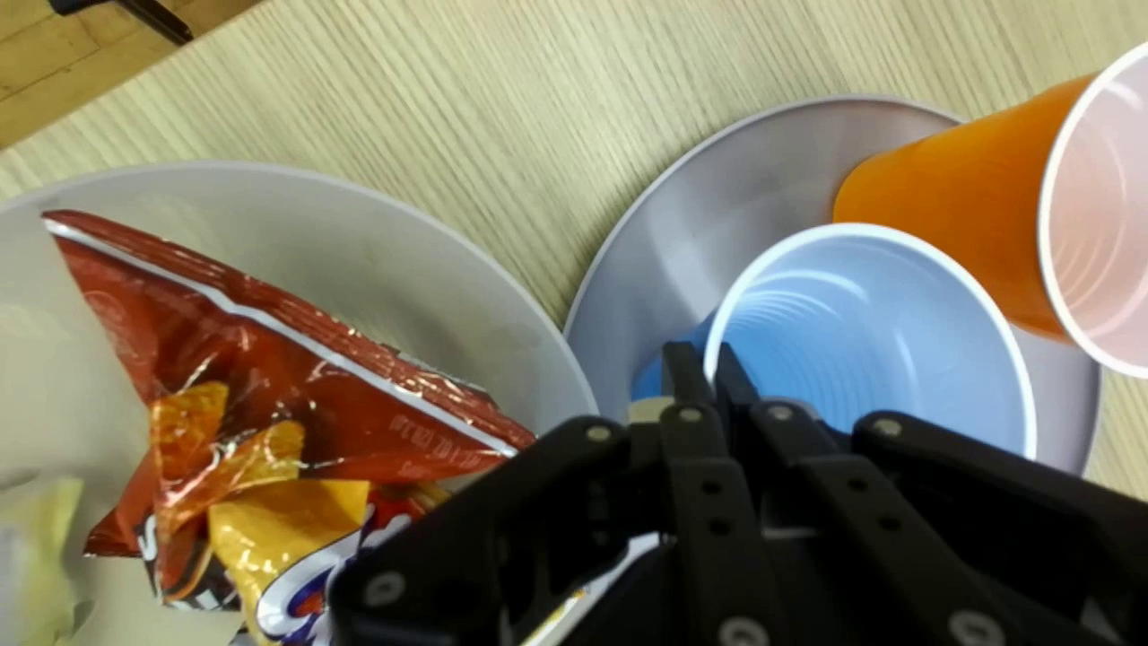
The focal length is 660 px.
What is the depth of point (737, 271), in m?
0.280
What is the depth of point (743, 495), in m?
0.097
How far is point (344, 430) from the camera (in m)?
0.163
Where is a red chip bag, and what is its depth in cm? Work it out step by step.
Pixel: (284, 400)
Edge pixels: (156, 587), (302, 300)
Size in pixels = sqrt((302 - 156)^2 + (587 - 300)^2) = 322 px
True size: about 8.2 cm
Depth = focal length * true size / size in pixels = 660 * 8.2 / 322 = 16.8 cm
